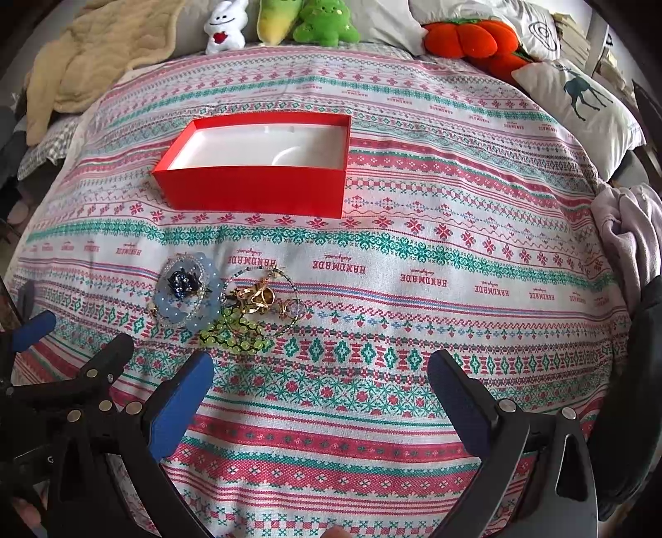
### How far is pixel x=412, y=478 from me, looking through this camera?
In camera coordinates, pixel x=412, y=478 has a depth of 128 millimeters.

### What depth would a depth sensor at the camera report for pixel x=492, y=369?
The camera sees pixel x=492, y=369 at a depth of 166 millimeters.

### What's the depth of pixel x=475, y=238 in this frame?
The depth of pixel x=475, y=238 is 215 millimeters.

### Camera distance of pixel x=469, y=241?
Pixel x=469, y=241 is at a depth of 213 millimeters.

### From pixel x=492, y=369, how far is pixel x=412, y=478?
A string stretched from pixel x=492, y=369 to pixel x=412, y=478 would measure 108 millimeters.

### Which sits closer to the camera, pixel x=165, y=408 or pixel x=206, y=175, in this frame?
Pixel x=165, y=408 and pixel x=206, y=175 differ in depth, and the closer of them is pixel x=165, y=408.

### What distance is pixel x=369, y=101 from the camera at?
The picture puts pixel x=369, y=101 at a depth of 319 millimeters.

